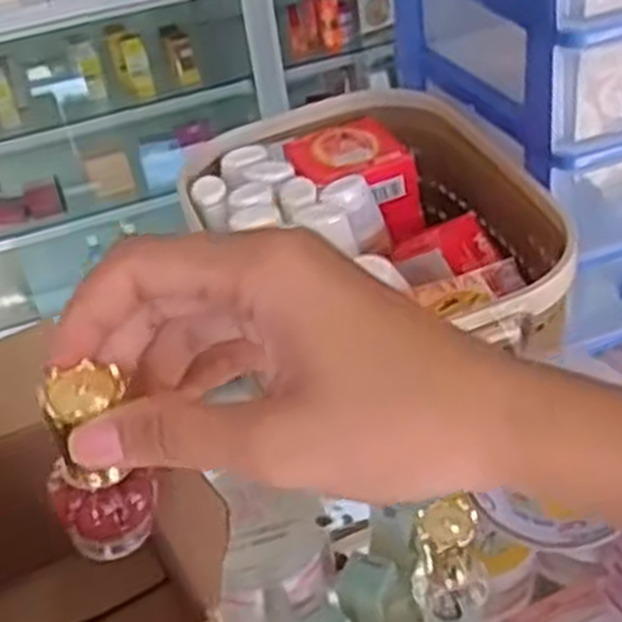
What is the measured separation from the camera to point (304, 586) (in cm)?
57.5

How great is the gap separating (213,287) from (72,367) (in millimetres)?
52

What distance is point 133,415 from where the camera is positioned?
0.823 feet

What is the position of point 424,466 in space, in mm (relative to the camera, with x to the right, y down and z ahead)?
(29, 39, 238)

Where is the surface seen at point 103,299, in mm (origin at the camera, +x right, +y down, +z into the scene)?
(-55, -3, 261)

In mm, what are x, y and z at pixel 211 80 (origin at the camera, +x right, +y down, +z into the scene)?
(-193, -456, 1964)

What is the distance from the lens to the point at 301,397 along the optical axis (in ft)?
0.784

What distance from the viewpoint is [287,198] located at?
49.6 centimetres

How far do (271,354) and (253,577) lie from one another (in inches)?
13.80

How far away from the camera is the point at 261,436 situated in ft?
0.783

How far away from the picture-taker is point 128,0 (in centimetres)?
166.8

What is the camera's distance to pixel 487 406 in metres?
0.234

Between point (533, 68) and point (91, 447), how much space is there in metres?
0.280

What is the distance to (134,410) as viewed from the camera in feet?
0.823

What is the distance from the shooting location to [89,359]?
272 millimetres
